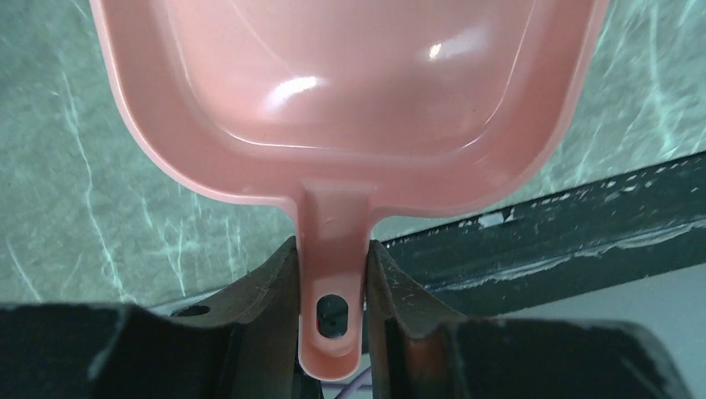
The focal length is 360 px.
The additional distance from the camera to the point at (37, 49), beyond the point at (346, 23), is 0.11 metres.
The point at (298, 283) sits 0.12 metres from the camera.
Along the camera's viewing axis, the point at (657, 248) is 0.32 metres out.
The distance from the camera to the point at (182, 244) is 0.31 metres.
